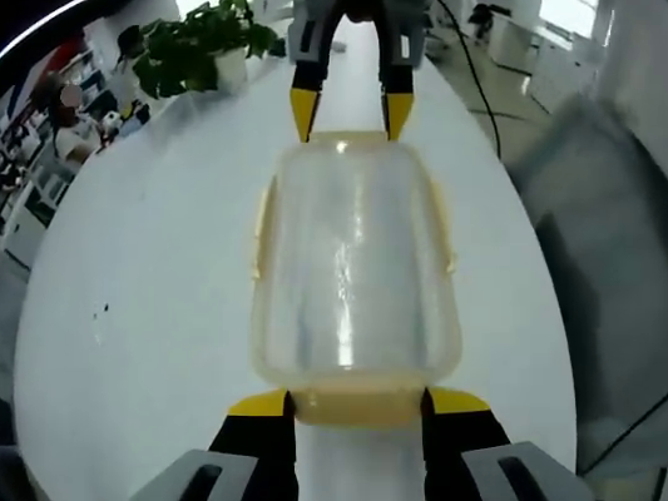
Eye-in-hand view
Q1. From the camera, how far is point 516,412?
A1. Approximately 16.8cm.

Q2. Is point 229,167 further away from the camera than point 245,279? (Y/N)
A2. Y.

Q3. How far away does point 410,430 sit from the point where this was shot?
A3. Approximately 18.1cm.

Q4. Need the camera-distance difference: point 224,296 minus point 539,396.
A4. Approximately 9.7cm.

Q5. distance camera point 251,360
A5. Approximately 22.5cm.

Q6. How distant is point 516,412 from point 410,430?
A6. Approximately 10.6cm.

